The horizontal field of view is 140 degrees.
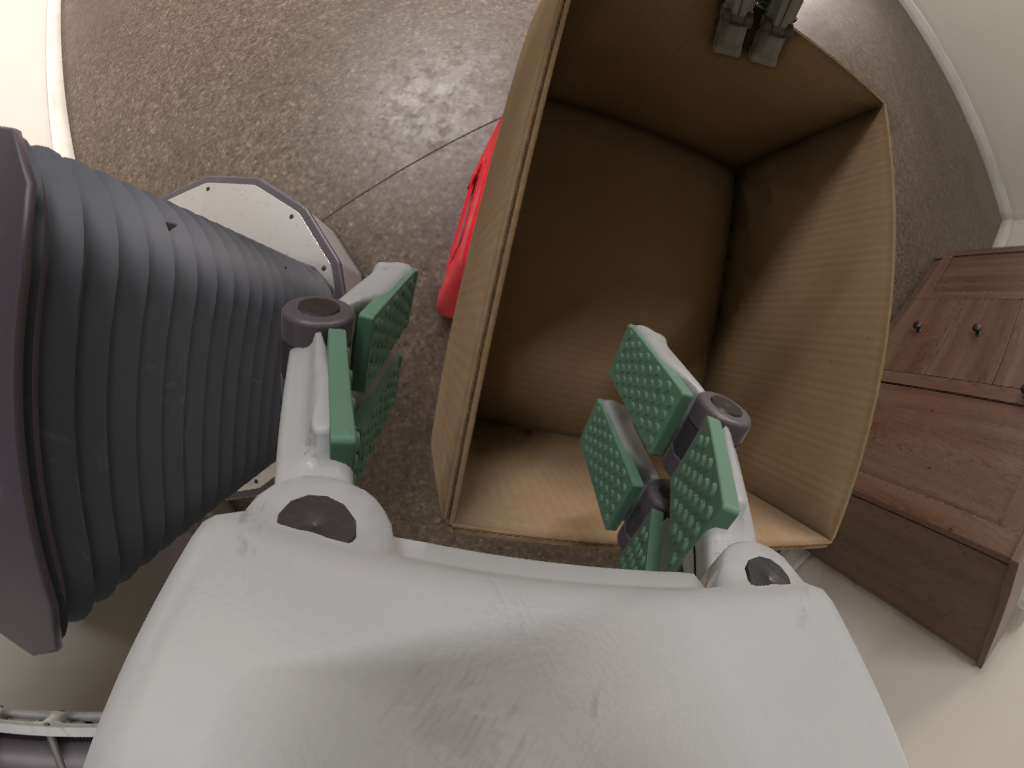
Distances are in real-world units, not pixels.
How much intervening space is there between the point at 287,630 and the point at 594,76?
0.448 m

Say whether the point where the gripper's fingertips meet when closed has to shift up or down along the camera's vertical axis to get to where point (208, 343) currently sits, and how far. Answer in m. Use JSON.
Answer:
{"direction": "up", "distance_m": 0.031}

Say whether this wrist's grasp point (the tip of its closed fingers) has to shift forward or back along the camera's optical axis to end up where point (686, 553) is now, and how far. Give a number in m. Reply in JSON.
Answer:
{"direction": "back", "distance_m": 0.064}

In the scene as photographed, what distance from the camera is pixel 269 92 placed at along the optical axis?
75.4 centimetres

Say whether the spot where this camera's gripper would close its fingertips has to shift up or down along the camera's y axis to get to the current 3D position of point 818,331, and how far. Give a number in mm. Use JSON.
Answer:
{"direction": "up", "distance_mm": 44}

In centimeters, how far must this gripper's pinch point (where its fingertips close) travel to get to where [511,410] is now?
30.0

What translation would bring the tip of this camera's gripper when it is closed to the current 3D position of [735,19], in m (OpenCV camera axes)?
(0.154, -0.248, 0.049)

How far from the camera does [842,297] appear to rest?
262 mm

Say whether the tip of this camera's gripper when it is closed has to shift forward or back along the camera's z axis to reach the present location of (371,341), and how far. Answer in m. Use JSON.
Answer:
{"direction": "back", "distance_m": 0.041}

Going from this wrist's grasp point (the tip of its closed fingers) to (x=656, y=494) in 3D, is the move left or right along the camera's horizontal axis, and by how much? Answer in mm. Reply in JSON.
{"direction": "right", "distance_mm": 41}

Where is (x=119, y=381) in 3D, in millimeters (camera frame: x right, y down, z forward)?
(-232, -1, 170)

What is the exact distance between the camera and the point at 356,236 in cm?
83.9

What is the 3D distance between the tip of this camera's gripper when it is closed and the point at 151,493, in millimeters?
272

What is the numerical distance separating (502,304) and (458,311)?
0.489 feet

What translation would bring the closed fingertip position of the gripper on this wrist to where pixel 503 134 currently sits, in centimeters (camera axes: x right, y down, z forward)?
(-0.4, -16.4, 11.3)

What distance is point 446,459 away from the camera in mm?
204

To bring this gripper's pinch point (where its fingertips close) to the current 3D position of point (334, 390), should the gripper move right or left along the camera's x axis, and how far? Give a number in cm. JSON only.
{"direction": "left", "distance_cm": 2.5}

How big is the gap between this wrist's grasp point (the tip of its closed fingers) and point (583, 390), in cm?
31.6

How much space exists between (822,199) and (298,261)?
0.658 meters

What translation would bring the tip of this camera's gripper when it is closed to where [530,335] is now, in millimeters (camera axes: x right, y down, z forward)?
(20, -49, 291)
